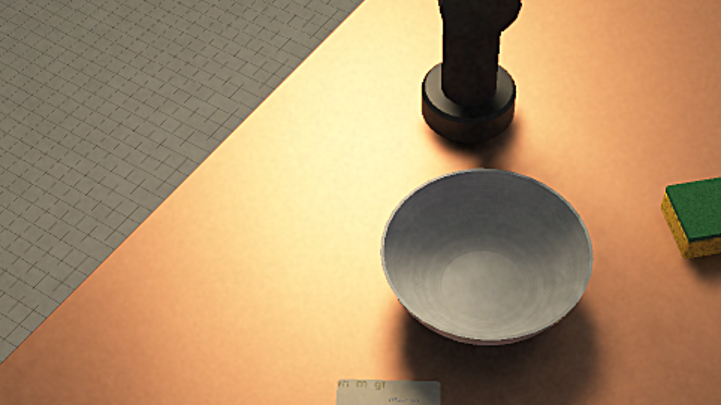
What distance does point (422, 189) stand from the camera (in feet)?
3.06

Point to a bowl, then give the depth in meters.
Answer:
(486, 256), 0.945 meters

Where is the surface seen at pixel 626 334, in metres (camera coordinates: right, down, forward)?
(0.229, 0.114, 0.891)

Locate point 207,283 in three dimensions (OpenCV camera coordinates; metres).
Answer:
(-0.137, 0.072, 0.945)

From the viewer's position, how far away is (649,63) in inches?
43.30

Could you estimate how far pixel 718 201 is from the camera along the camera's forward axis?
939mm

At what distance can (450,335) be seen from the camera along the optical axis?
838 mm

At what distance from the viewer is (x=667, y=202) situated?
95.3cm

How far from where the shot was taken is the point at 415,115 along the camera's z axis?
3.493 feet

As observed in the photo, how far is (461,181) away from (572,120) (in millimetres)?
176

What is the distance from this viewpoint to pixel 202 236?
97.8 cm

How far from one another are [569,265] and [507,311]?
0.07 metres

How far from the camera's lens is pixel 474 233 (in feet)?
3.13
